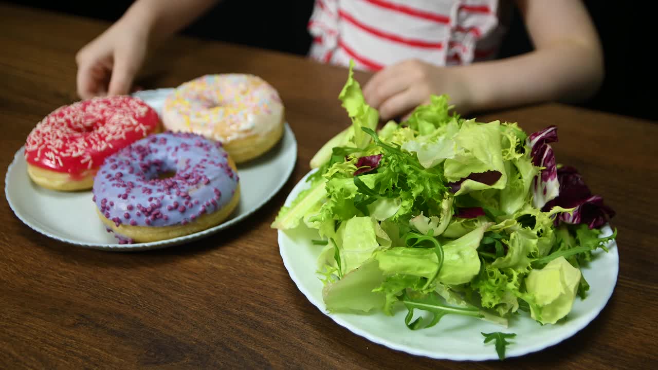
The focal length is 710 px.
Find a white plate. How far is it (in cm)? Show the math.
Pixel: (449, 328)
Edge pixels: (299, 288), (589, 322)
Span in the image = sqrt((589 - 299)^2 + (322 - 288)^2) = 292 px
Physical span: about 15.3 cm
Depth = focal length * physical span / span in the image = 710 * 15.3 / 292 = 37.2 cm
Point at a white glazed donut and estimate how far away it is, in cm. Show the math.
Pixel: (228, 113)
Edge pixels: (165, 101), (282, 124)
Span in the image = sqrt((282 - 165)^2 + (124 - 101)^2) = 119 px
Physical span: about 9.0 cm
Depth = focal length * physical span / span in the image = 710 * 9.0 / 119 = 53.7 cm
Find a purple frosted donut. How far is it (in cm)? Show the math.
Pixel: (165, 187)
Edge pixels: (94, 201), (236, 173)
Span in the image = sqrt((236 - 94)^2 + (201 - 173)^2) = 145 px
Physical span: about 9.3 cm
Depth = focal length * physical span / span in the image = 710 * 9.3 / 145 = 45.5 cm
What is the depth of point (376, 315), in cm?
37.9
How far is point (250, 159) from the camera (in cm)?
53.4
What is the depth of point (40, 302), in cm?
40.2
